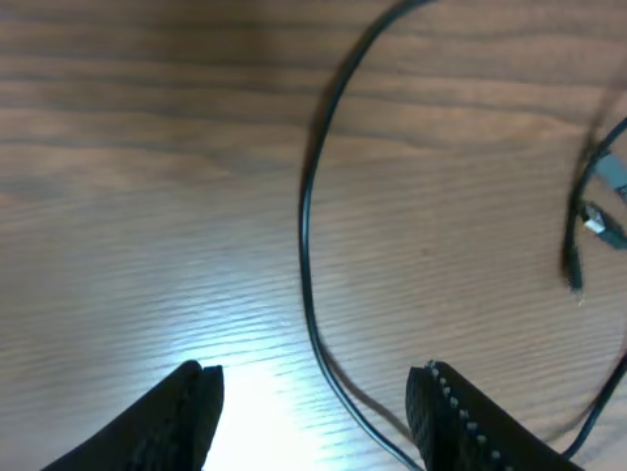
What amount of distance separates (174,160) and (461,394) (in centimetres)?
15.0

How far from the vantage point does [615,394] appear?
25.7 cm

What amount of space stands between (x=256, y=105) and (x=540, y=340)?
20.0 centimetres

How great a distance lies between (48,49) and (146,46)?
37 mm

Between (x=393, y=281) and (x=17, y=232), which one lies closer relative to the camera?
(x=17, y=232)

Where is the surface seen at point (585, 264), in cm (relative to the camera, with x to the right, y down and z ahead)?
(15.5, 1.7, 23.8)

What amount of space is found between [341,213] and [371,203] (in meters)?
0.016

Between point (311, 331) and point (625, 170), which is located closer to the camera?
point (311, 331)

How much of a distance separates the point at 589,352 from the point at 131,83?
28.3 cm

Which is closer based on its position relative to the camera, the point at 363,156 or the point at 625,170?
the point at 363,156

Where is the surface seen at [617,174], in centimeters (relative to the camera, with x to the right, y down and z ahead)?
(17.0, -3.4, 23.4)

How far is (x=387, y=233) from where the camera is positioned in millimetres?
210

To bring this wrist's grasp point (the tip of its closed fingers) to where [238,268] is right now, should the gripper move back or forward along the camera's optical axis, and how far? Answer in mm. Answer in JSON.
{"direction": "forward", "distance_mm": 101}

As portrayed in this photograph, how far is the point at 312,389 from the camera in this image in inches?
8.34

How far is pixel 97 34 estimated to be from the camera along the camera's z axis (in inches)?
6.72

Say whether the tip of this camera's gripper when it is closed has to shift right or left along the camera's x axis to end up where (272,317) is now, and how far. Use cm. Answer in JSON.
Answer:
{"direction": "left", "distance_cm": 1.9}

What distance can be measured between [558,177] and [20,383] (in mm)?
279

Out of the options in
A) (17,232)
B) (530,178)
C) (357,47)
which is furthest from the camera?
(530,178)

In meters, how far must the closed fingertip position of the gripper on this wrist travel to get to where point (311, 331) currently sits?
0.111

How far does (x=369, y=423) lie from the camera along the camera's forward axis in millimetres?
220

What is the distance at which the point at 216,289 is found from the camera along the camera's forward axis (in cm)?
19.5

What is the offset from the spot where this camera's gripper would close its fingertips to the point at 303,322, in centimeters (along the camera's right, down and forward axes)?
(-0.5, 0.8, 11.1)

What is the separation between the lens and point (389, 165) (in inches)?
8.07

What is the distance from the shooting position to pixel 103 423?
19.2 cm

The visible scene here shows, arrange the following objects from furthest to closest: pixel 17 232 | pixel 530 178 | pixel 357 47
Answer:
pixel 530 178, pixel 357 47, pixel 17 232

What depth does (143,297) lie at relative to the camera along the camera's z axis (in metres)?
0.188

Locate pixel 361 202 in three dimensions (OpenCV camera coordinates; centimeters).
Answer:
(2.3, -1.6, 20.4)
